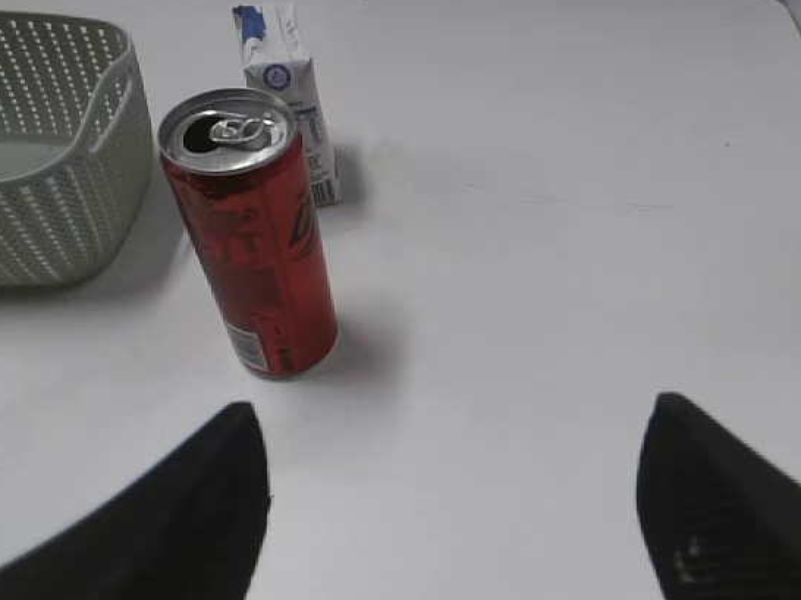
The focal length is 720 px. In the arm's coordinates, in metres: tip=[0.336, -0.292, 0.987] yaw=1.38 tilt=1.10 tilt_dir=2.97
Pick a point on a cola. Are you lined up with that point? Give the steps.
Cola: pixel (253, 236)
Going straight down, the gripper lands: below the image
Error right in the image ≈ -0.082 m
Error up in the image ≈ 0.147 m
Image right, in the arm's axes = (cos(yaw), sin(yaw)) = (cos(1.38), sin(1.38)) = (0.190, 0.982)
Image up, in the arm's axes = (-sin(yaw), cos(yaw)) = (-0.982, 0.190)
Move = error right · image right + error up · image up = -0.082 · (0.190, 0.982) + 0.147 · (-0.982, 0.190) = (-0.160, -0.053) m
Goal = tip + move = (0.336, -0.292) + (-0.160, -0.053) = (0.176, -0.345) m
Distance to move = √((-0.160)² + (-0.053)²) = 0.169 m
Lined up (within 0.02 m)? 0.169 ≥ 0.02, so no
